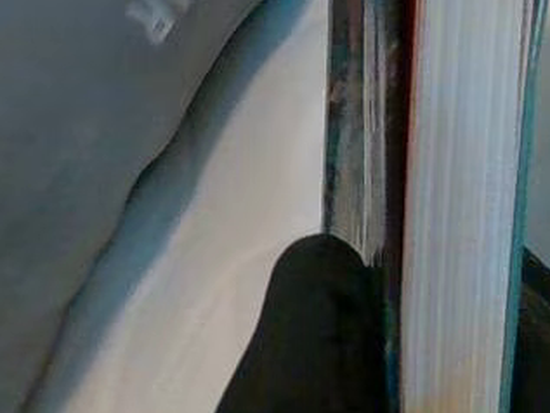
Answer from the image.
> Camera distance of the book at (x=460, y=141)? Tell me briefly.
The book at (x=460, y=141) has a depth from the camera of 0.061 m.
> Which one is deeper in the image, point (x=386, y=221) or point (x=269, y=196)? Tell me briefly.
Comparing how far point (x=269, y=196) and point (x=386, y=221) are from the camera, the farther is point (x=269, y=196).
> Who's farther from the camera here, point (x=285, y=200) or point (x=427, y=207)? Tell me briefly.
Of point (x=285, y=200) and point (x=427, y=207), the one sitting further away is point (x=285, y=200).
> camera to point (x=493, y=311) distance pls
Tell me briefly.
Measured from the camera, point (x=493, y=311) is 0.061 m away.
> Could you figure out which of point (x=198, y=264) and point (x=486, y=316) is farther away? Tell me briefly.
Comparing point (x=486, y=316) and point (x=198, y=264), the more distant object is point (x=198, y=264).
> What is the distance between point (x=198, y=264) and the book at (x=460, y=141), measured point to point? Tell me briefly.
As the crow flies, point (x=198, y=264) to the book at (x=460, y=141) is 0.278 m.
> distance from point (x=427, y=207) to point (x=493, y=311)? Tell me briefly.
As the crow flies, point (x=427, y=207) to point (x=493, y=311) is 0.011 m.
> Could you tell me how far apart point (x=269, y=196) and point (x=285, y=200) really are? Tell me briefly.
distance from point (x=269, y=196) to point (x=285, y=200) is roughly 0.010 m
